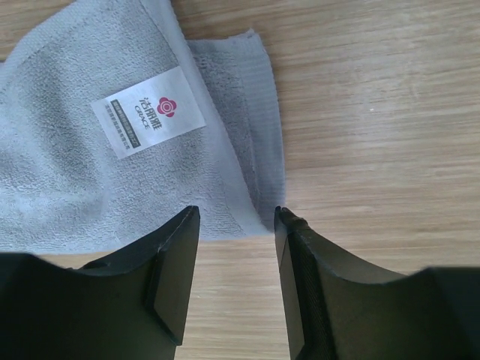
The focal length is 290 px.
How much do the fingers need to go left or right to get in line with the white tag (cm)? Tell me briefly. Answer: From here, 4.0 cm left.
Tell me whether the towel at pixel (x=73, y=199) is left or right of the end effector. Tell me briefly. Answer: Left, no doubt.
how far forward along the gripper's axis is the towel relative to the finger tips
Give it in cm. Tell me briefly. Answer: 1.8 cm from the fingertips.
What's the approach-axis offset to the white tag from the fingertips (cm)? Answer in a sentence. Answer: That'd be 3.7 cm.
